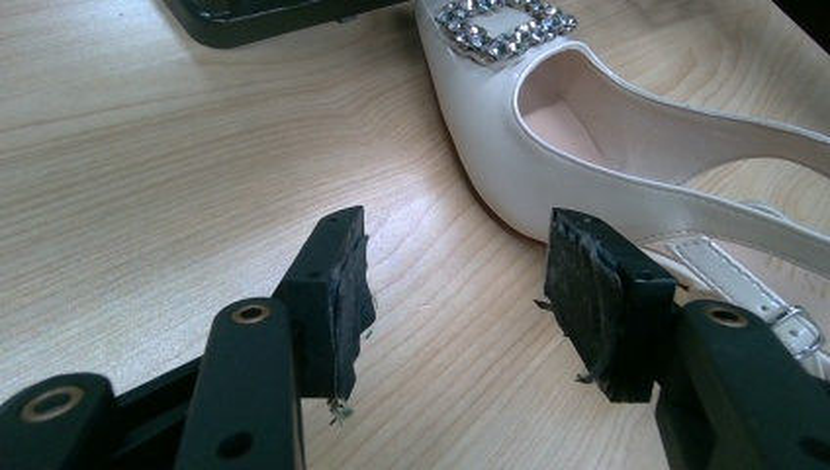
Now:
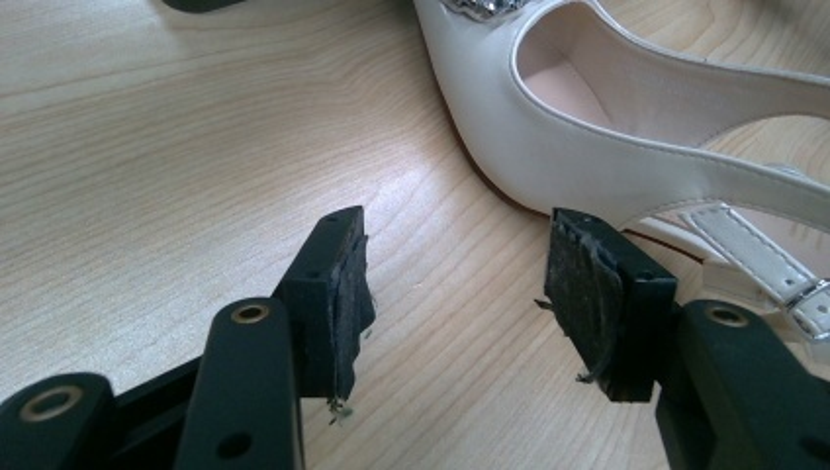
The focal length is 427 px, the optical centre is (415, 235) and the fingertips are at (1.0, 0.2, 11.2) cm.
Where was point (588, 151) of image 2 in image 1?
[582, 185]
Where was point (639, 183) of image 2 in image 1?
[629, 215]
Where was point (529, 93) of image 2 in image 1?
[528, 130]
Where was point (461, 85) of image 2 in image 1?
[465, 121]
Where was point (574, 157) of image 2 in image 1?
[570, 190]
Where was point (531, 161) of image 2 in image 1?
[530, 193]
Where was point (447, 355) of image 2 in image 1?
[450, 374]
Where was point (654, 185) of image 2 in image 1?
[643, 218]
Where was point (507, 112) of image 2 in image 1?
[508, 147]
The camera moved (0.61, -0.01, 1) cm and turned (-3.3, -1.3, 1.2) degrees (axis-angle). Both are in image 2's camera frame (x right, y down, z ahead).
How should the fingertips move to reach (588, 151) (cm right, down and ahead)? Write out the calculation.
Match in image 1: (582, 185)
Lens distortion: small
Corrected for the turn = (582, 185) rotated by (3.3, 1.3, -1.2) degrees = (593, 156)
Disparity in x = 593 - 588 = 5 px, too small to triangulate
Depth ≈ 13.3 cm
Right of the camera = (x - centre x) · depth / focal length = (588 - 415) · 13.3 / 427 = 5.4 cm
Down from the camera = (y - centre y) · depth / focal length = (151 - 235) · 13.3 / 427 = -2.6 cm
From the fingertips = (right, down, depth) - fingertips = (5.4, -2.6, 13.3) - (1.0, 0.2, 11.2) = (4.4, -2.8, 2.1) cm
Would closing now pinch that exact spot? no
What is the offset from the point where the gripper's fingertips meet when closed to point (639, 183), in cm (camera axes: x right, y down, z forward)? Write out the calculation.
Match in image 1: (629, 215)
Lens distortion: small
Corrected for the turn = (629, 215) rotated by (3.3, 1.3, -1.2) degrees = (642, 185)
Disparity in x = 642 - 639 = 3 px, too small to triangulate
Depth ≈ 12.5 cm
Right of the camera = (x - centre x) · depth / focal length = (639 - 415) · 12.5 / 427 = 6.6 cm
Down from the camera = (y - centre y) · depth / focal length = (183 - 235) · 12.5 / 427 = -1.5 cm
From the fingertips = (right, down, depth) - fingertips = (6.6, -1.5, 12.5) - (1.0, 0.2, 11.2) = (5.6, -1.7, 1.3) cm
Would closing now pinch that exact spot? no
